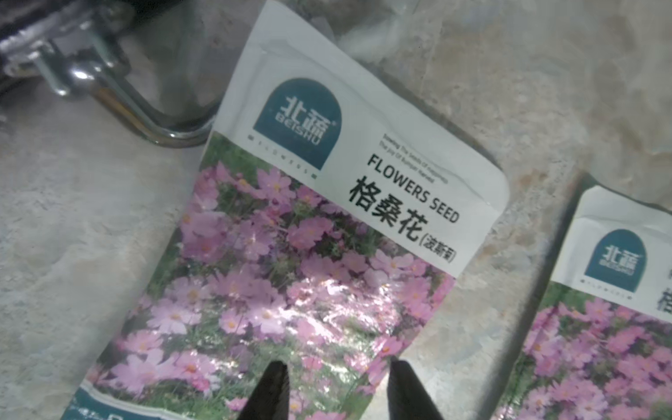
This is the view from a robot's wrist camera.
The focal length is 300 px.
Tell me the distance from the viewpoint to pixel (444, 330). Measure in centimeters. Maybe 13.6 centimeters.
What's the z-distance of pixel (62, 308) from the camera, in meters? Around 0.122 meters.
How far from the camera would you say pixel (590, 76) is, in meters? 0.119 meters, roughly.
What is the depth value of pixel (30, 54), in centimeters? Roughly 7.3 centimeters.
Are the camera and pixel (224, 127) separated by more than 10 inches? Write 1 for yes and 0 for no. 0
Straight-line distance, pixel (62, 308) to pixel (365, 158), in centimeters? Around 13.5 centimeters.
